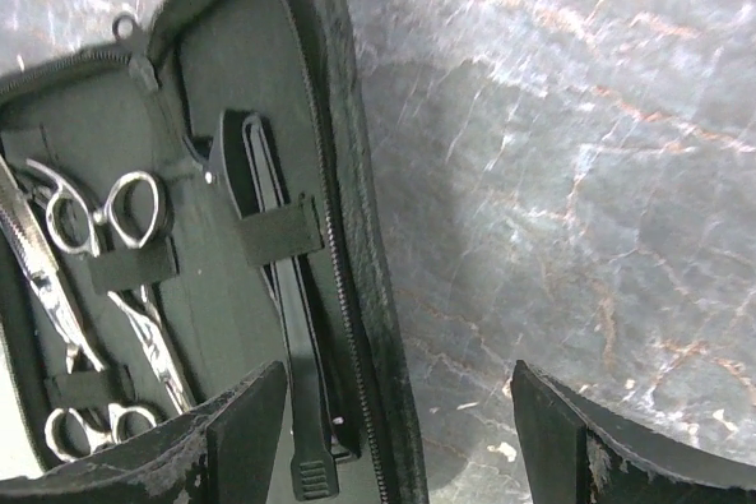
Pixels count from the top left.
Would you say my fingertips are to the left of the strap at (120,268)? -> Nope.
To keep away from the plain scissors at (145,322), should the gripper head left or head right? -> Right.
